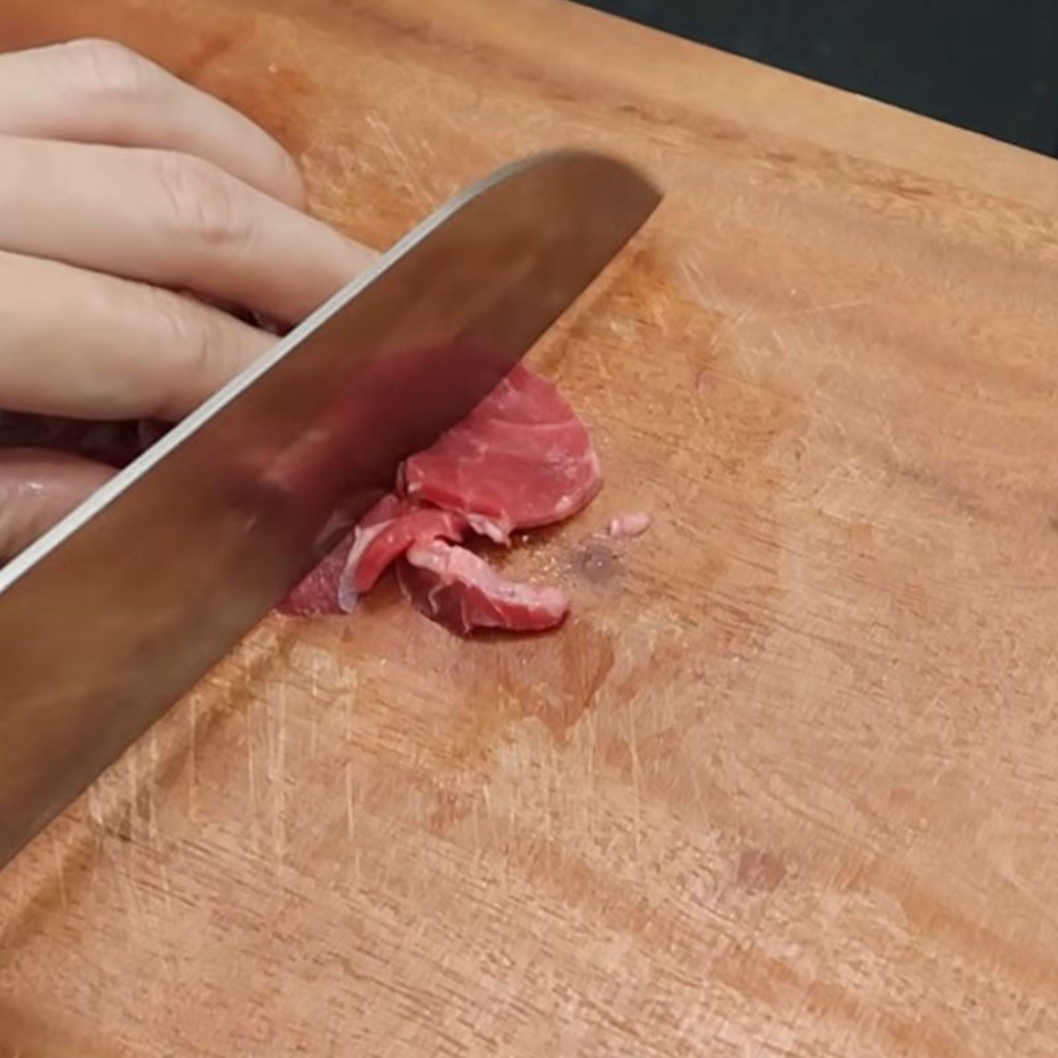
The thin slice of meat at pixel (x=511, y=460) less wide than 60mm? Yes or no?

yes

